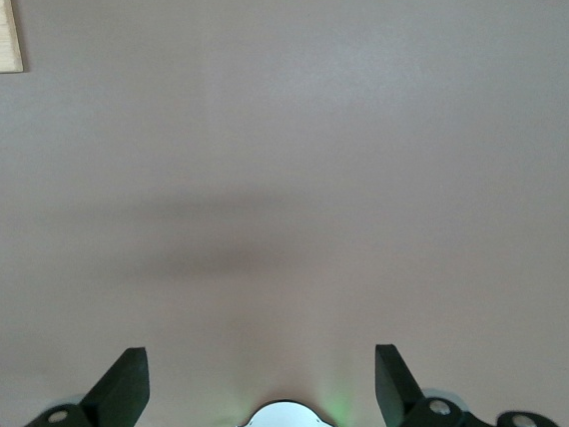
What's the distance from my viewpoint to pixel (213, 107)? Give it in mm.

597

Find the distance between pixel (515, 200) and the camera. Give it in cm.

62.1

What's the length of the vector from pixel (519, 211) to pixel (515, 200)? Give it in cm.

2.1

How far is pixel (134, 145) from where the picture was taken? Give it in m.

0.613

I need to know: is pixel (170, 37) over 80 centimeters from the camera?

No

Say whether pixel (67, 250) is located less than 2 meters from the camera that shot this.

Yes

